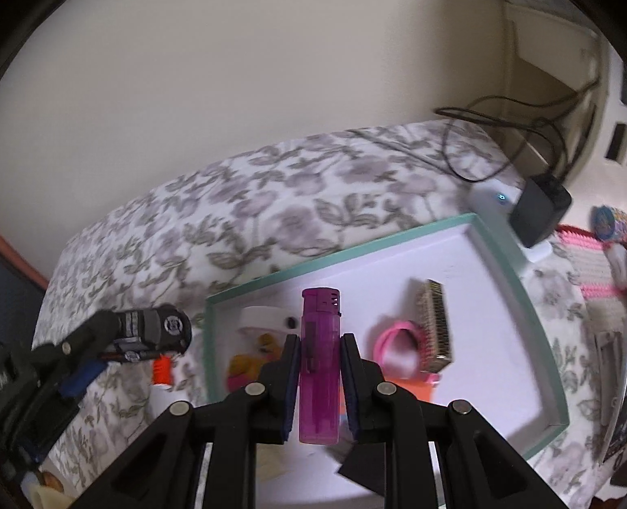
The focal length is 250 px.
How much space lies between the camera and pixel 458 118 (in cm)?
37.1

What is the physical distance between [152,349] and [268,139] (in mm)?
411

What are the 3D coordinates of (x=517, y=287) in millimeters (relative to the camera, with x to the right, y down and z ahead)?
(185, 25, 170)

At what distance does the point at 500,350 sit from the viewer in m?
0.16

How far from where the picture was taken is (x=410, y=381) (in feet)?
0.55

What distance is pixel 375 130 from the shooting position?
0.39 m

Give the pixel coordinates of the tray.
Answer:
(507, 253)

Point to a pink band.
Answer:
(398, 347)

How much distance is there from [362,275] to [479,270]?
123mm

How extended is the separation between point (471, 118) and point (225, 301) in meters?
0.54

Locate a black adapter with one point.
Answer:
(540,210)

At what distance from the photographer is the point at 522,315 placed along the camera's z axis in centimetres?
16.3

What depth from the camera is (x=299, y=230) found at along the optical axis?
0.29 m

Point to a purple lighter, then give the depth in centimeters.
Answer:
(319, 367), 11.5 centimeters

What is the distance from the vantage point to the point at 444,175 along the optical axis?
29.2cm

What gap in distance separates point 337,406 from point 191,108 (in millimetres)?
494

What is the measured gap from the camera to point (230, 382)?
0.564 ft

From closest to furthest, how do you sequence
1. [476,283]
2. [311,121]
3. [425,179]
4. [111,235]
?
[476,283]
[425,179]
[311,121]
[111,235]

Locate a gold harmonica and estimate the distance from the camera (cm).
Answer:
[436, 324], 16.1 cm

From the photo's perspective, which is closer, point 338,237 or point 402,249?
point 402,249

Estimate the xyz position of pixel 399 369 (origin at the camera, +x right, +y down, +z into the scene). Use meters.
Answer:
(0.071, 0.094, 0.181)
